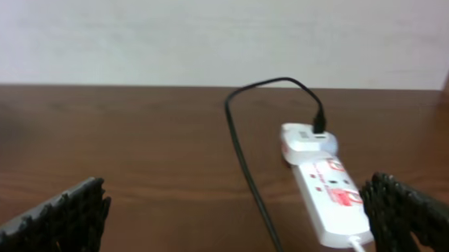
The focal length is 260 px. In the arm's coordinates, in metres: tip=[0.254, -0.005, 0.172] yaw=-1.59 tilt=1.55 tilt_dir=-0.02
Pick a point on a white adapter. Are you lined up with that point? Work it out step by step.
White adapter: pixel (329, 190)
Spot straight below the gripper: below the image
Gap right in the image ~ 0.122 m
Gap up in the image ~ 0.165 m
Image right, in the arm's axes = (cos(yaw), sin(yaw)) = (cos(-1.59), sin(-1.59)) = (-0.019, -1.000)
Image up, in the arm's axes = (-sin(yaw), cos(yaw)) = (1.000, -0.019)
Move = gap right * image right + gap up * image up = 0.122 * (-0.019, -1.000) + 0.165 * (1.000, -0.019) = (0.163, -0.125) m
Target = tip + move = (0.254, -0.005) + (0.163, -0.125) = (0.417, -0.130) m
Length of the move = sqrt(0.163**2 + (-0.125)**2) = 0.205 m
Lined up (within 0.02 m)? 0.205 >= 0.02, so no
